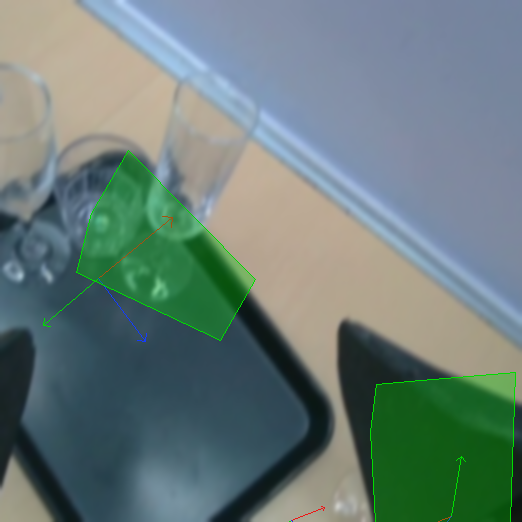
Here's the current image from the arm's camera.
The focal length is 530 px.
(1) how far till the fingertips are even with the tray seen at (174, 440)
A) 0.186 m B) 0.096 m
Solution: B)
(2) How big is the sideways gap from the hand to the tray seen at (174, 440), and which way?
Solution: 0.017 m to the left
